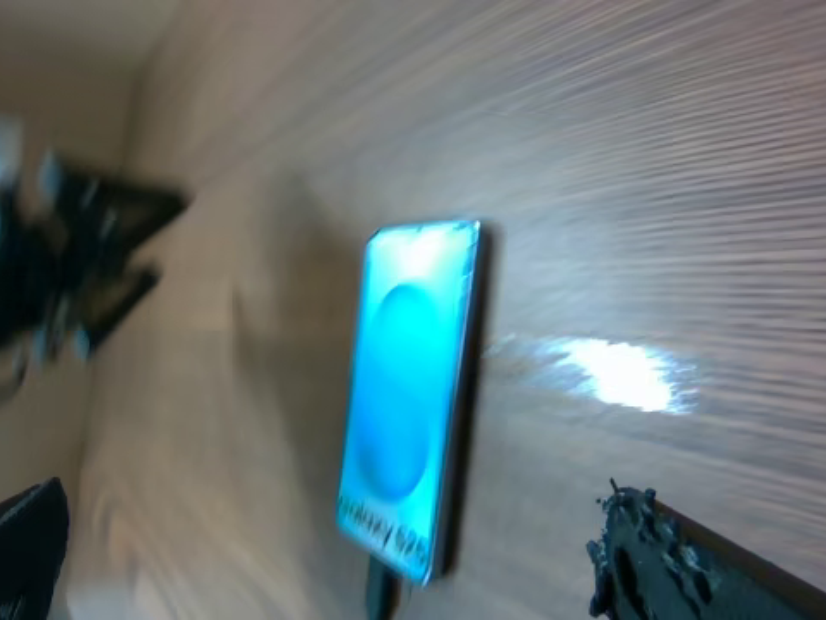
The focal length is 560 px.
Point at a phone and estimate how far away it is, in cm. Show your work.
Pixel: (424, 257)
Edge pixels: (391, 568), (429, 222)
Size in the image = √((429 − 391)² + (568 − 222)²) = 348 px
Actual size ≈ 14.3 cm
Distance from the camera = focal length × actual size ÷ size in the image = 560 × 14.3 ÷ 348 = 23.0 cm
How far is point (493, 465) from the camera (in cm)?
20.0
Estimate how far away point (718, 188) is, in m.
0.150
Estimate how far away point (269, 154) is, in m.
0.385
